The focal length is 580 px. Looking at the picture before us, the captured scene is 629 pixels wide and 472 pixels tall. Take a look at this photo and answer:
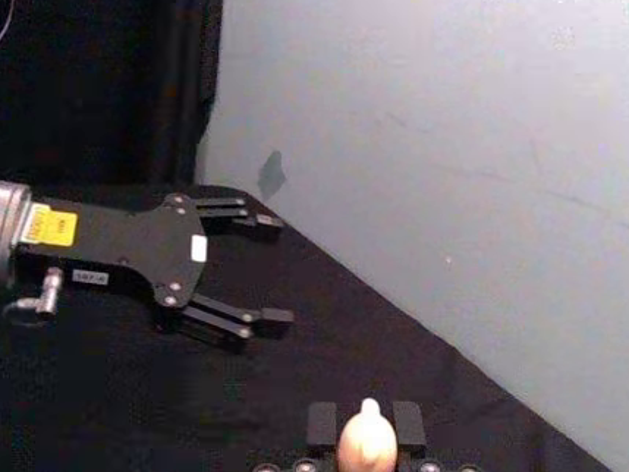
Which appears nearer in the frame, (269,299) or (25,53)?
(269,299)

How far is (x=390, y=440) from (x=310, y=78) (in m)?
0.623

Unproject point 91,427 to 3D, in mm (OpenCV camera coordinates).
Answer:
(-141, 122, 370)

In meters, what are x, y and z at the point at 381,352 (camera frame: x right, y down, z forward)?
(0.061, 0.105, 0.517)

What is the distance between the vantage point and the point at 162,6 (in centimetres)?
87.5

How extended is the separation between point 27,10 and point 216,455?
2.369ft

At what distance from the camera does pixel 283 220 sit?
786mm

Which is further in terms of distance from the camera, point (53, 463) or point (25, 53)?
point (25, 53)

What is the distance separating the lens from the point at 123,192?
768 mm

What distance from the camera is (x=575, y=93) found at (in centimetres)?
43.8

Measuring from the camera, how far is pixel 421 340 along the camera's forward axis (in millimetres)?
548

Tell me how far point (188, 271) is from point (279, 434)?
0.147m

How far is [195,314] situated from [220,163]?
0.650m

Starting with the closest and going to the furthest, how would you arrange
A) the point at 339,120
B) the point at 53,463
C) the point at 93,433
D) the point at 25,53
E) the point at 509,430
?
the point at 53,463 → the point at 93,433 → the point at 509,430 → the point at 339,120 → the point at 25,53

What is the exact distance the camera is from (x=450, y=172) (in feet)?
1.787

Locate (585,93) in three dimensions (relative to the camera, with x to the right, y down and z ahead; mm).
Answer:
(207, -109, 432)

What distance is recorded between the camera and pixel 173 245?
331 mm

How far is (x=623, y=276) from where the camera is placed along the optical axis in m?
0.416

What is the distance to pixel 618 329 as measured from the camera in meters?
0.422

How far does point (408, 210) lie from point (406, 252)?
44mm

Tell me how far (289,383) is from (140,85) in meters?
0.643

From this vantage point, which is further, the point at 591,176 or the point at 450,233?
the point at 450,233

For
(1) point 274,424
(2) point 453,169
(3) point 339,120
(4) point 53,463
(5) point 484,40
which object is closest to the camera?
(4) point 53,463
